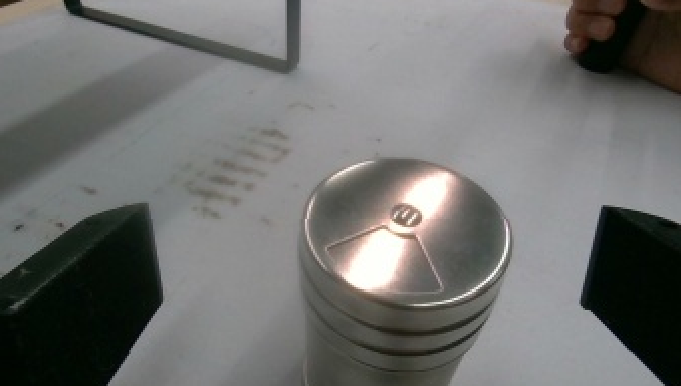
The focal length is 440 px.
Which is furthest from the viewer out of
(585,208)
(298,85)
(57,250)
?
(298,85)

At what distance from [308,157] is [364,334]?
15.4 cm

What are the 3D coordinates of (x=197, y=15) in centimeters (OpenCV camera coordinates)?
(-11.6, -14.5, 35.4)

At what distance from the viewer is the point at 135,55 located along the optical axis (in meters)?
0.300

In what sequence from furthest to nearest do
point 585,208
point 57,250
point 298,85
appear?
1. point 298,85
2. point 585,208
3. point 57,250

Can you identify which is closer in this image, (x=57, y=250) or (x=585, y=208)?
(x=57, y=250)

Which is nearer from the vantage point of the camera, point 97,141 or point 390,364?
point 390,364

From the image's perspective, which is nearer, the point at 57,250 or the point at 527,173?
the point at 57,250

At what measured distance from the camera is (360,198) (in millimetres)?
88

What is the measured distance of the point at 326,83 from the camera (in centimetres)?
28.1

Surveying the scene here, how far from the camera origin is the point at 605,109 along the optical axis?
0.905 feet

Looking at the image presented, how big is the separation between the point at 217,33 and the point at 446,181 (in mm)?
289

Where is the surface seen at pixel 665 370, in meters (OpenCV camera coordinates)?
(0.056, 0.031, 0.076)

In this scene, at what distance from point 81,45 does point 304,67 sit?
16.3 cm

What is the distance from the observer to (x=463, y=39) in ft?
1.129

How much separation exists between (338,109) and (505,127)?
0.316 feet

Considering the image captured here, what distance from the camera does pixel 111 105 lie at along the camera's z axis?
251mm

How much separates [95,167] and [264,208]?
89 millimetres

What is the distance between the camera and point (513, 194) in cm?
21.2

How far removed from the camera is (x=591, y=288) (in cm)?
9.3

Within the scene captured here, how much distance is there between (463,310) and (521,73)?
0.898ft

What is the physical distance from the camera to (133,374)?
5.37 inches

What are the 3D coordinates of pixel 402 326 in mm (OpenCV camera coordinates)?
(11, 23, 74)
